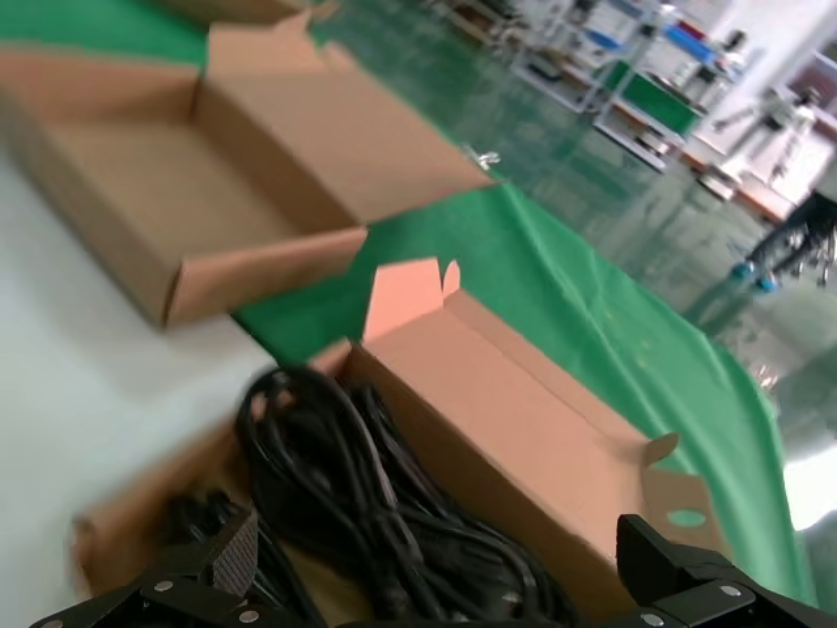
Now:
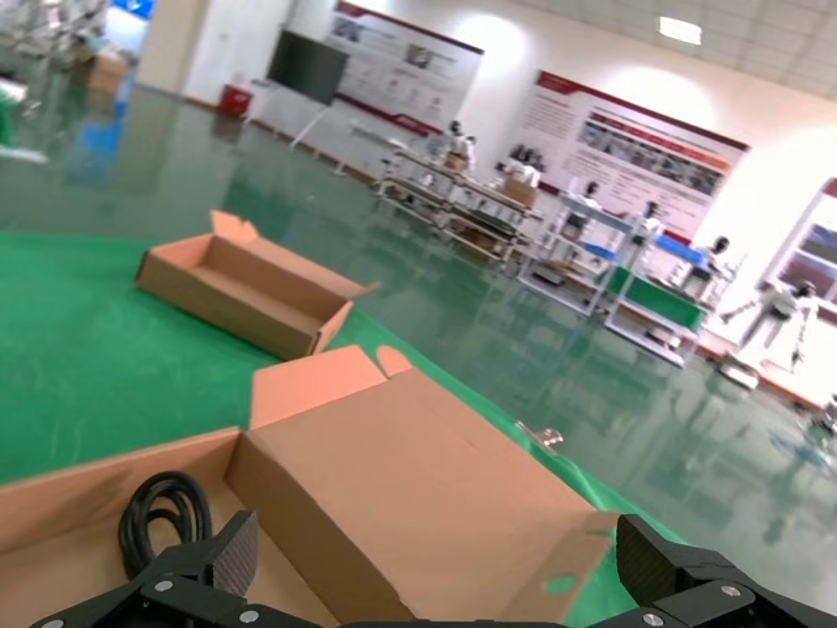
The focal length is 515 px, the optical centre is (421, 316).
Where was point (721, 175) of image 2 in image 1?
out of view
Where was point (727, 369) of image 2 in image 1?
[707, 179]
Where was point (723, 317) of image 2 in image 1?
[717, 124]
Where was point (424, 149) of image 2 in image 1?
out of view
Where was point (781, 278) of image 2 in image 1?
[789, 84]
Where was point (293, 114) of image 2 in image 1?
out of view
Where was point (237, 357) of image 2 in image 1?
[200, 52]
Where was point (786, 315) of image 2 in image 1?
[780, 126]
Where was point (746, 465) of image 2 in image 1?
[699, 265]
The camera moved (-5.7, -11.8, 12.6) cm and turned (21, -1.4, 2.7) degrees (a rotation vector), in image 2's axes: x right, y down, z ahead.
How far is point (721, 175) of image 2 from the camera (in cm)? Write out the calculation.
In image 1: out of view, so can't triangulate
Estimated depth ≈ 502.0 cm
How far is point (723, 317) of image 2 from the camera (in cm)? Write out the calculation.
In image 1: (717, 124)
Lens distortion: small
Corrected for the turn = (717, 124) rotated by (-21, 1.4, -2.7) degrees = (709, 307)
Shift in x = 709 - 723 = -14 px
Pixels from centre = 709 - 421 = 288 px
Depth = (focal length · move right - pixels from centre · move ahead) / shift = (515 · (-5.7) - 288 · 12.6) / (-14) = (-2935.5 - 3628.8) / (-14) = -6564.3 / (-14) = 468.9 cm
